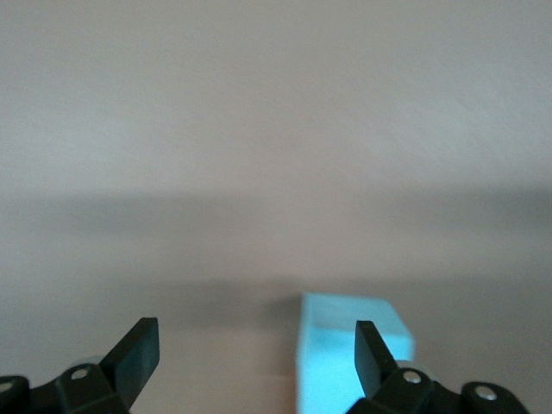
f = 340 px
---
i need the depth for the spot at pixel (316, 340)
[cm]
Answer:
20.0
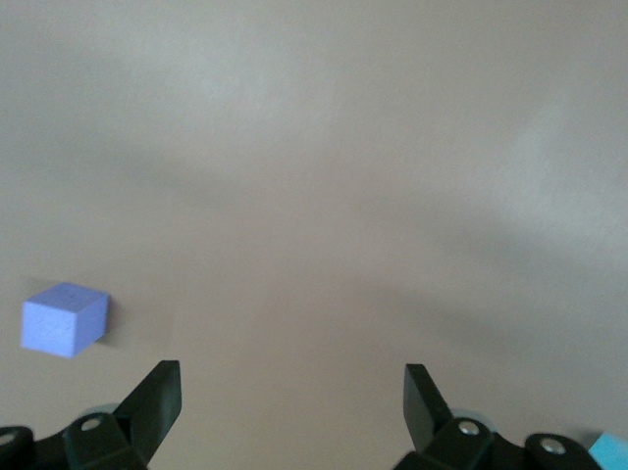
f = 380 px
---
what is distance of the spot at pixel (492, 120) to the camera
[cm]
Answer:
38.6
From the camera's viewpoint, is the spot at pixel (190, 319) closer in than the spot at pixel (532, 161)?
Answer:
Nope.
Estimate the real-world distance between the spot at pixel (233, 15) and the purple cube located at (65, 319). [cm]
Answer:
37.7
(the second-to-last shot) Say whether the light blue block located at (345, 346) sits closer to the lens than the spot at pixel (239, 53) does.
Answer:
Yep.
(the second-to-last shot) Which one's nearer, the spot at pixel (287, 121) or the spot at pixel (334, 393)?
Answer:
spot at pixel (334, 393)
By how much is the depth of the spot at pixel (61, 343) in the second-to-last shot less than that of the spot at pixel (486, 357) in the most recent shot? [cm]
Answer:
17.7
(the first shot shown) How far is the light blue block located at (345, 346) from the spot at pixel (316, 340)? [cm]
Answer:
1.7
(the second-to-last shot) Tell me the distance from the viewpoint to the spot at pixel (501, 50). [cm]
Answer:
22.2
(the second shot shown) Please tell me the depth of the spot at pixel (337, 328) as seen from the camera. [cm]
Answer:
45.8
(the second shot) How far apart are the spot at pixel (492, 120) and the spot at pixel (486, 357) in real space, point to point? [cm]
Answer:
27.1
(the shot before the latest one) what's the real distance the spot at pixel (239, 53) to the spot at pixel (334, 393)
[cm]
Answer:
22.9
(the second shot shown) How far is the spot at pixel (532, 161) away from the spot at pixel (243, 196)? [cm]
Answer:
31.2
